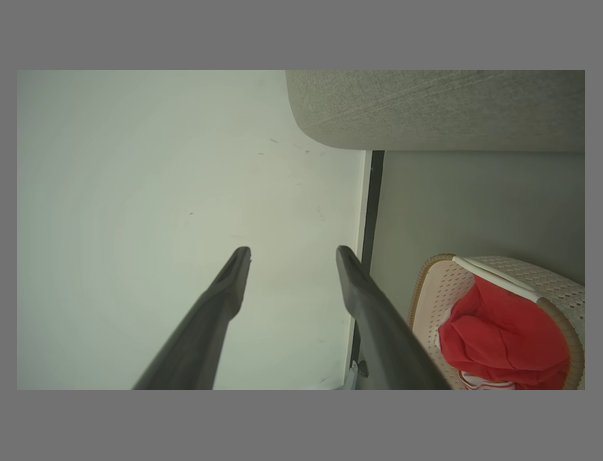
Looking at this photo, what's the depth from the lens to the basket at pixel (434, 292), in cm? about 43 centimetres
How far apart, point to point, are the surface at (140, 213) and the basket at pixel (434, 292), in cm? about 75 centimetres
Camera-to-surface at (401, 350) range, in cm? about 6 centimetres
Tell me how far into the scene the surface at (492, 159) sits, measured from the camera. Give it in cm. about 38 centimetres
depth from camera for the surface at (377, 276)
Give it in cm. about 80 centimetres
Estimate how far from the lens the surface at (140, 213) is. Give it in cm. about 58 centimetres
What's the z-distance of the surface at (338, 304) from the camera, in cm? about 90 centimetres
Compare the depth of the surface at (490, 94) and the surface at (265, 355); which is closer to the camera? the surface at (490, 94)
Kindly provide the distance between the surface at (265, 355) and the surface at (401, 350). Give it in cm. about 99 centimetres
